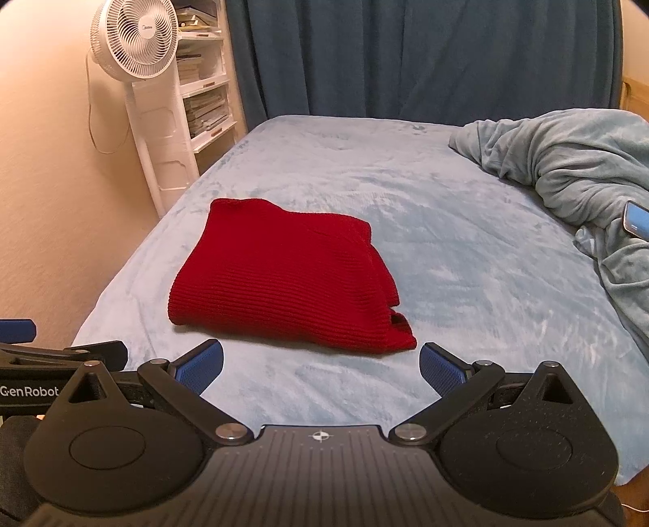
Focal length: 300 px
depth reading for the light-blue plush bed @ (466, 264) - 19.8 inches
depth reading for the folded red ribbed-knit garment @ (288, 276) - 15.2 inches
depth reading for the surface at (527, 455) - 1.6 inches
depth reading for the surface at (516, 273) - 18.7 inches
depth reading for the surface at (202, 277) - 15.2 inches
